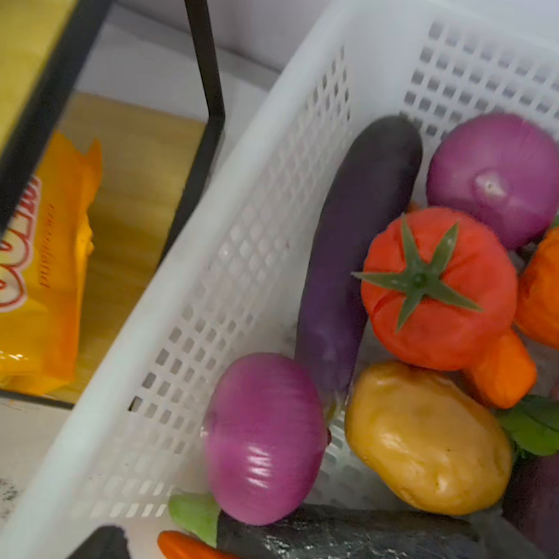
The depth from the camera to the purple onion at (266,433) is 19.5 cm.
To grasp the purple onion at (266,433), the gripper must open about 5.6 cm.
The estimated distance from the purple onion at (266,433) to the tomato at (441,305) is 9.6 cm.
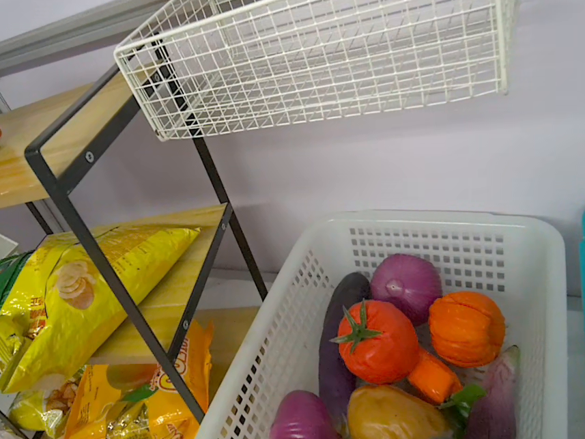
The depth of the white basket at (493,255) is 47.6 cm.
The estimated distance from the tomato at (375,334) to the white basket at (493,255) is 15.8 cm.
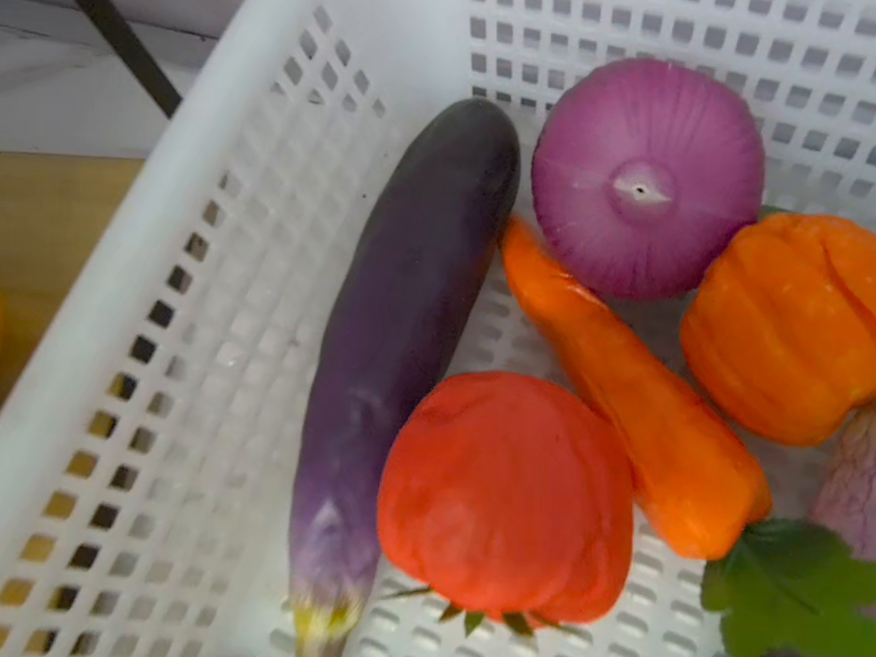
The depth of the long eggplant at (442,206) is 23.3 cm.
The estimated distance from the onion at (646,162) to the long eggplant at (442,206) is 7.2 cm.
